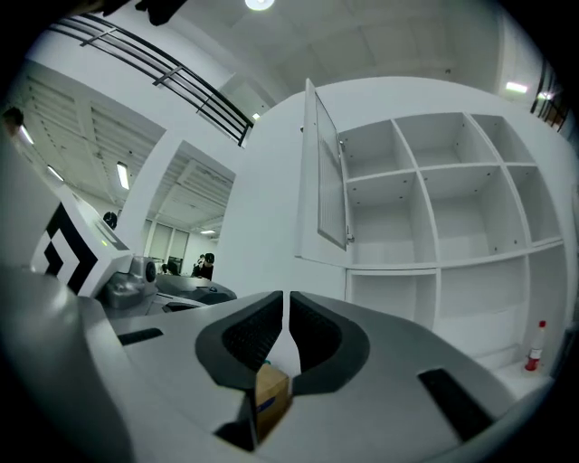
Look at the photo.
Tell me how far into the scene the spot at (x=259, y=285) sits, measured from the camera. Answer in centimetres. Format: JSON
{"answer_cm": 87.3}
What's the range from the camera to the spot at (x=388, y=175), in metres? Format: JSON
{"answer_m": 0.405}
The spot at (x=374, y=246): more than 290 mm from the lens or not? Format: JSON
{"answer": true}
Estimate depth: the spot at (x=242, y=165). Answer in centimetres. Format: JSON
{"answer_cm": 163.2}
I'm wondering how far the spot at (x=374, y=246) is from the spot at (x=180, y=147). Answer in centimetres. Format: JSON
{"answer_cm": 197.4}
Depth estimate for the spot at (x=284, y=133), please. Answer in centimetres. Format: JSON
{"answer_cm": 133.4}
